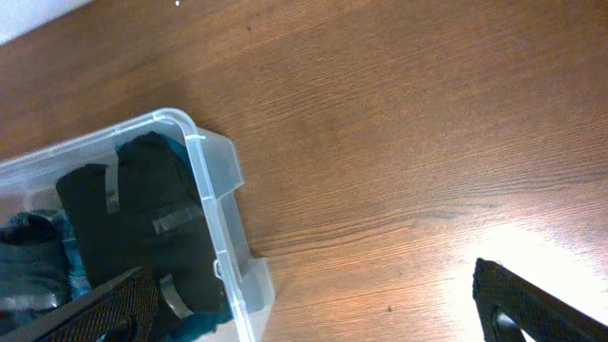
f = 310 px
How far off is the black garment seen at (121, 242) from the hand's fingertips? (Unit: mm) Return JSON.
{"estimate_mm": 257}
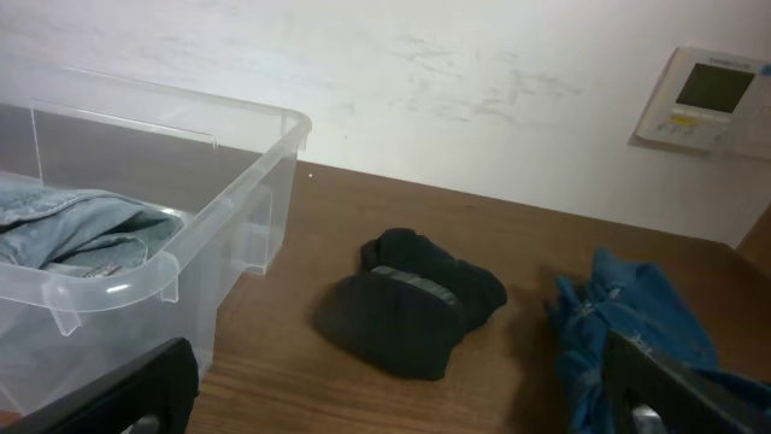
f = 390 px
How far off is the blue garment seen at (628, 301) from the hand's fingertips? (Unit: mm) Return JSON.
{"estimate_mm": 334}
